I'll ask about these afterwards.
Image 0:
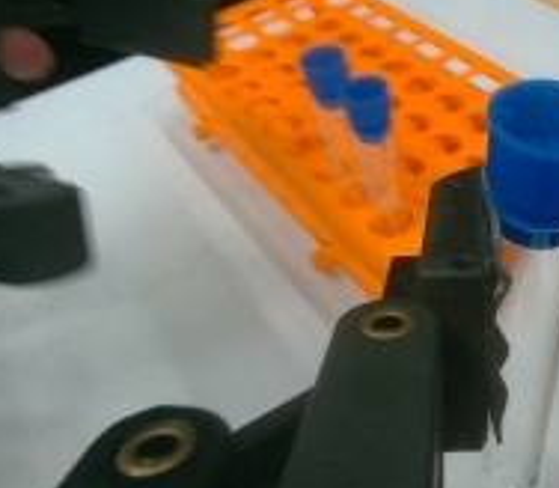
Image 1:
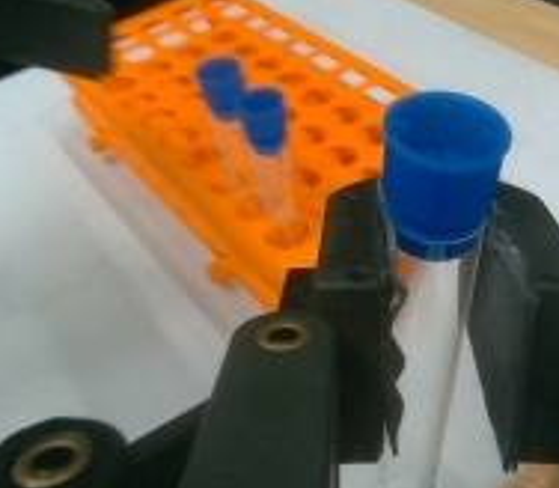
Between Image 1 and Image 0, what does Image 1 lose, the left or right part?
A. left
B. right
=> A
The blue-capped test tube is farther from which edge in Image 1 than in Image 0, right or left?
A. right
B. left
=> A
